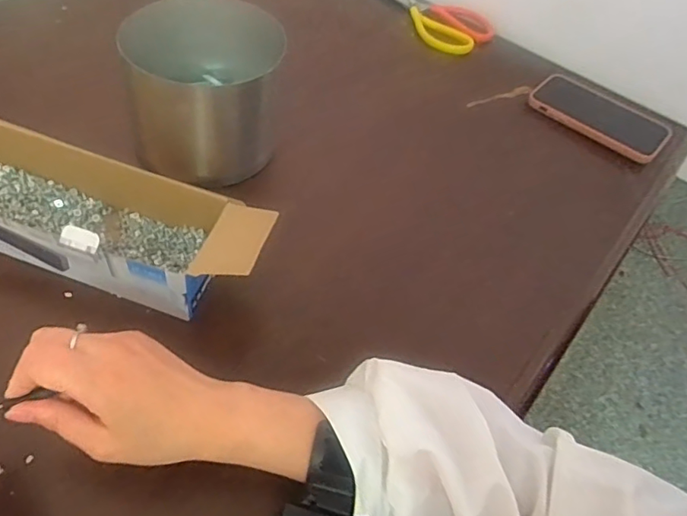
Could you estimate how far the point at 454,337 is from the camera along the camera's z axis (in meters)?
0.476

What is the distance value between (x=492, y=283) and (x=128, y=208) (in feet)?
1.128

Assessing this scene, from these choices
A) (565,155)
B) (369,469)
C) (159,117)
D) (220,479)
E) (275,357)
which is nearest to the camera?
(369,469)

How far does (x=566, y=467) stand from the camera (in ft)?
1.141

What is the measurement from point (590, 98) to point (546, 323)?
0.336 meters

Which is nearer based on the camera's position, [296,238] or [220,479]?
[220,479]

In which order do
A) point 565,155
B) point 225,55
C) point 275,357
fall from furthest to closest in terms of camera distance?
1. point 565,155
2. point 225,55
3. point 275,357

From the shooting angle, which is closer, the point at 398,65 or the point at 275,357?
the point at 275,357

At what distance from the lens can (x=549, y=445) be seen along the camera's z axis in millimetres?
362

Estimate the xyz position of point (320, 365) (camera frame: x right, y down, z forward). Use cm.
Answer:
(-2.1, 8.6, 43.8)

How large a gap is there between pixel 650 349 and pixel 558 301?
119.8 cm

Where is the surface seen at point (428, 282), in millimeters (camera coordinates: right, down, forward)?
(74, 22, 507)

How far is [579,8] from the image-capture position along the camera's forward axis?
78.8cm

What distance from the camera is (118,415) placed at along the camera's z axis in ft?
0.969

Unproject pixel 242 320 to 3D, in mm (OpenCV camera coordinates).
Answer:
(-88, 53, 454)

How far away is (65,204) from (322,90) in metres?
0.348

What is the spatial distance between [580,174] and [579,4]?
310 mm

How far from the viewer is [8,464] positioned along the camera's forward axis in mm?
349

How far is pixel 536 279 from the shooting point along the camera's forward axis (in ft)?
1.723

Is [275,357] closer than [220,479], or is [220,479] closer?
[220,479]

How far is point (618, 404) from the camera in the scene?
1.415 metres

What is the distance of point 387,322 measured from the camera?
0.471 metres

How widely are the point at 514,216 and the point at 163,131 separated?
0.359 metres
